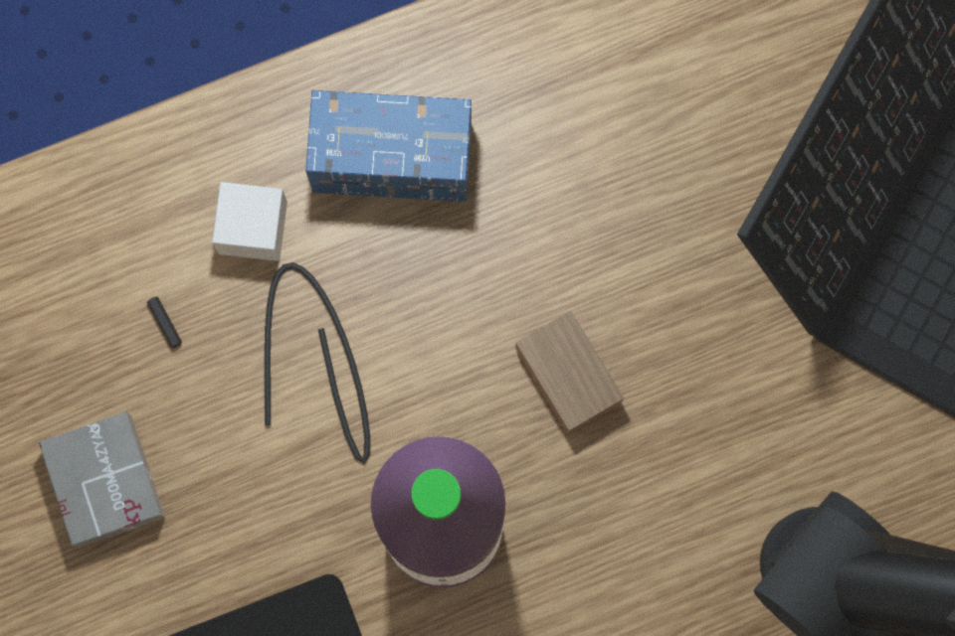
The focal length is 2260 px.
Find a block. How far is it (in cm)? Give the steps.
Location: (569, 372)
Edge pixels: (542, 327), (596, 417)
Span in the image = sqrt((596 - 542)^2 + (417 - 327)^2) = 105 px
Real span: about 7.8 cm
Depth = focal length * real span / span in the image = 2260 * 7.8 / 105 = 167.9 cm
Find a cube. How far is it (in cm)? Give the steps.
Location: (250, 221)
Edge pixels: (245, 256), (254, 186)
Span in the image = sqrt((254 - 245)^2 + (256 - 186)^2) = 71 px
Real span: about 5.4 cm
Depth = focal length * real span / span in the image = 2260 * 5.4 / 71 = 171.9 cm
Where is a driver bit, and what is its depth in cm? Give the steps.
Location: (164, 322)
Edge pixels: (152, 298), (177, 346)
Span in the image = sqrt((177 - 152)^2 + (346 - 298)^2) = 54 px
Real span: about 4.1 cm
Depth = focal length * real span / span in the image = 2260 * 4.1 / 54 = 171.6 cm
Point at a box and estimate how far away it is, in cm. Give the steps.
Location: (101, 480)
Edge pixels: (83, 426), (119, 533)
Span in the image = sqrt((119 - 83)^2 + (533 - 426)^2) = 113 px
Real span: about 8.4 cm
Depth = focal length * real span / span in the image = 2260 * 8.4 / 113 = 168.0 cm
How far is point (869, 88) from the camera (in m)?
1.61
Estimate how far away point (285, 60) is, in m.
1.76
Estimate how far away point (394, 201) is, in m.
1.74
